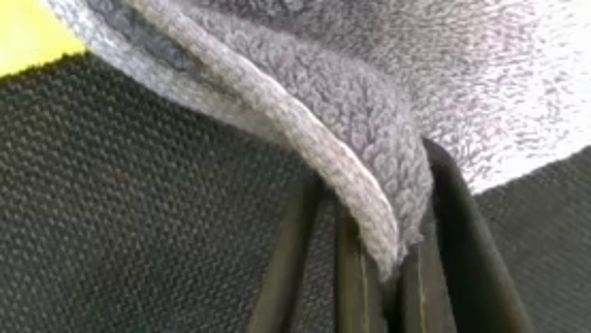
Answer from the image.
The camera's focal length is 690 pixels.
**In this picture, how far from the camera is the spot at 496,60? Reply in plain English.**
It's roughly 13.9 cm from the lens.

**In this picture, how far from the camera is the spot at 525,56? Reply in plain English.**
It's roughly 14.2 cm from the lens.

**In this picture, how far from the camera is the spot at 368,280? Reply in plain English.**
It's roughly 9.3 cm from the lens.

**In this picture, how far from the camera is the spot at 560,146? Reply in plain English.**
It's roughly 15.6 cm from the lens.

**In this picture, how far from the camera is the spot at 278,161? Reply in plain English.**
It's roughly 12.7 cm from the lens.

**In this picture, how far from the camera is the spot at 124,97? Reply in plain English.**
It's roughly 11.4 cm from the lens.

**If I'm looking through this camera, how far away is the spot at 346,80? Reply in plain English.**
11.4 cm or so.

**How far is it from the spot at 496,60 over to the spot at 525,56? Reply in plain English.**
0.8 cm or so.

